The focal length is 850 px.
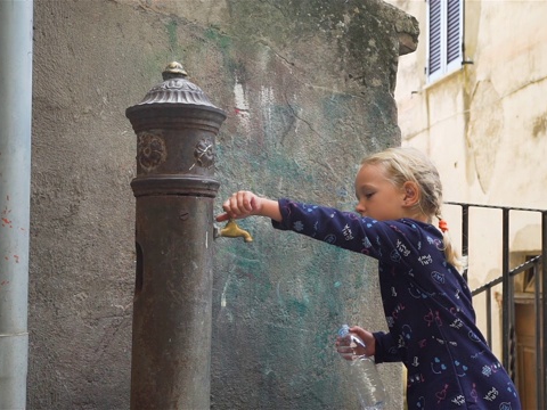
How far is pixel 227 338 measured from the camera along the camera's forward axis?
10.1ft

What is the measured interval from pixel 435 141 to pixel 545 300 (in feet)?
21.7

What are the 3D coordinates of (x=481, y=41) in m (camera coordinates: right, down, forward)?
(2.34, -1.84, 9.58)

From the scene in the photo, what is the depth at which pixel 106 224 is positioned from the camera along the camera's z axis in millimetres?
2873

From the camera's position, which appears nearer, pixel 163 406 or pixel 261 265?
pixel 163 406

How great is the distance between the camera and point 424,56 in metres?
11.2

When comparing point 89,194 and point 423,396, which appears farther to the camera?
point 89,194

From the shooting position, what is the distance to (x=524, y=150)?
8548 millimetres

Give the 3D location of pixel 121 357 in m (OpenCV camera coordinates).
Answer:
(-0.51, 0.51, 2.87)

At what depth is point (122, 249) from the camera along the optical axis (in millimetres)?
2900

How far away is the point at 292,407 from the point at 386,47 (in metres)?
1.52

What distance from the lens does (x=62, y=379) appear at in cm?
275

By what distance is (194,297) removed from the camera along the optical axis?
7.08 ft

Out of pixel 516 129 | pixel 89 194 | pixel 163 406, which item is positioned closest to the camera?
pixel 163 406

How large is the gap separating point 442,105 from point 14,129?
8.78 metres

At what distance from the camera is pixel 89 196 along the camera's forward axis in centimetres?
285

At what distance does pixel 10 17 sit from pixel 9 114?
10.4 inches

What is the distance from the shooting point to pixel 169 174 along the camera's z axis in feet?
7.02

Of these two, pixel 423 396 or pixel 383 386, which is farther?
pixel 383 386

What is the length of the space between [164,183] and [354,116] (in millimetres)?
1492

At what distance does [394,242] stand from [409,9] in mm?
9916

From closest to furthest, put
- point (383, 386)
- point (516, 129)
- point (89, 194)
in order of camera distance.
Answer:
point (89, 194) → point (383, 386) → point (516, 129)

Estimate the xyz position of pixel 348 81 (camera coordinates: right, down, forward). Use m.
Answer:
(0.30, -0.50, 3.47)
